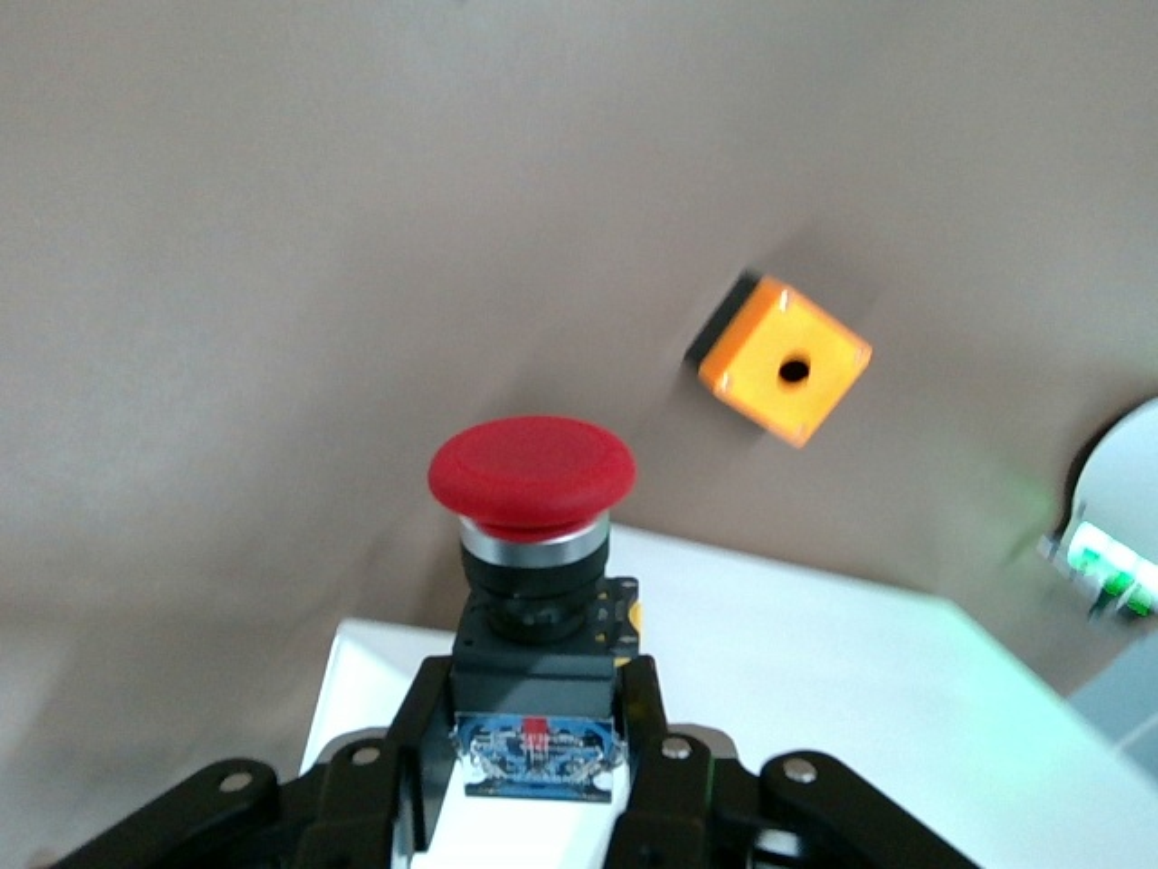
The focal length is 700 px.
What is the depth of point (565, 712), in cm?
14.3
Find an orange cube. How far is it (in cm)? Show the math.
Pixel: (777, 357)
Endpoints: (715, 314), (838, 403)
Size in the image = sqrt((838 - 715)**2 + (403 - 314)**2) = 152 px
Physical size ~ 10.0 cm
Distance = focal length * physical size / size in the image = 700 * 10.0 / 152 = 46.1 cm
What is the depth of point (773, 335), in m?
0.416
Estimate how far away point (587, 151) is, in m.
0.416
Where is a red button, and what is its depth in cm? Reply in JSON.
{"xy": [531, 473], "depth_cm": 13.6}
